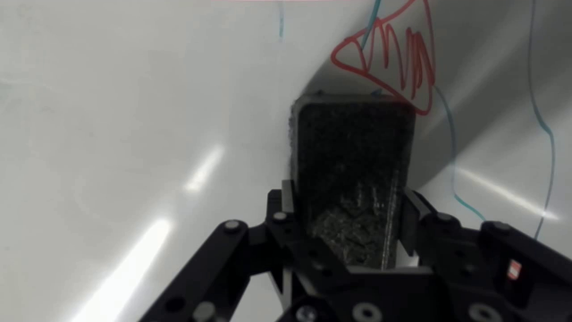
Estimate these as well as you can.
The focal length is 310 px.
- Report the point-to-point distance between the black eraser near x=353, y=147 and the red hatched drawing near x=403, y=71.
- 2.2 inches
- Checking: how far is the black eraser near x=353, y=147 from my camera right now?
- 5.2 inches
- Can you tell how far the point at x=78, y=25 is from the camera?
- 5.9 inches
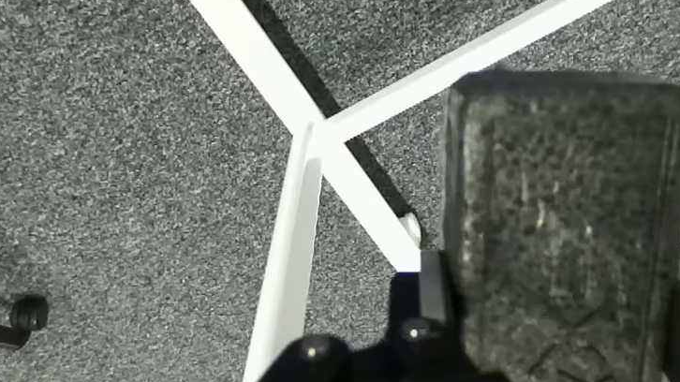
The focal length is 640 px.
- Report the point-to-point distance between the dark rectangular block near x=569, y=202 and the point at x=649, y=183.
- 0.7 inches
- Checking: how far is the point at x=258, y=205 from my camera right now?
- 48.5 inches
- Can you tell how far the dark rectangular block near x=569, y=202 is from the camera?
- 5.4 inches
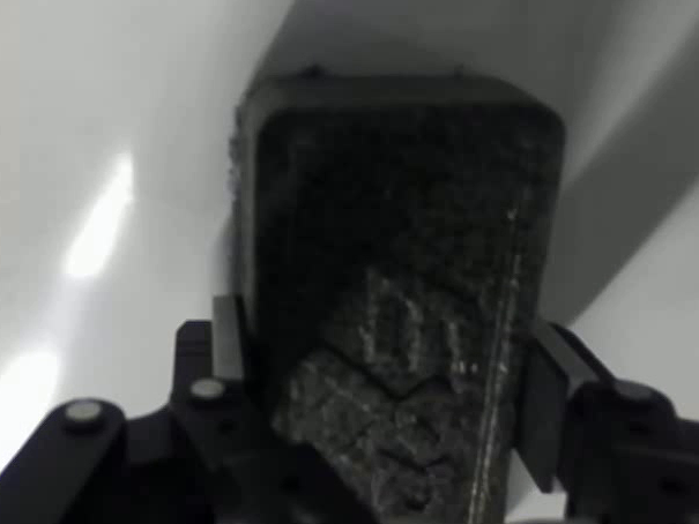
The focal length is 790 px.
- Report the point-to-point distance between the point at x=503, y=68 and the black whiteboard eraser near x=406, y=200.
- 1.8 inches
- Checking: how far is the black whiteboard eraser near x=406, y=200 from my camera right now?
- 5.2 inches
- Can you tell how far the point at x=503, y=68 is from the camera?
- 6.4 inches
